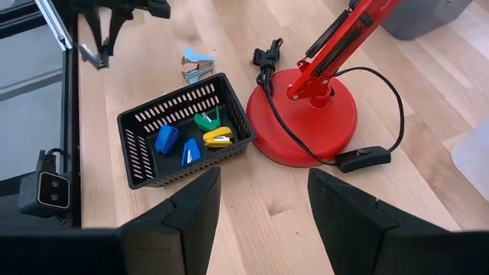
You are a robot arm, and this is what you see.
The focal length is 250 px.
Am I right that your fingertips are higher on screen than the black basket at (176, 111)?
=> no
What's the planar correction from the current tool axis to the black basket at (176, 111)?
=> left by 10.7 centimetres; down by 3.3 centimetres
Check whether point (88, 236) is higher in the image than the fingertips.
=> no
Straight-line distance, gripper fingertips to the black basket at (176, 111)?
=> 27.1 centimetres
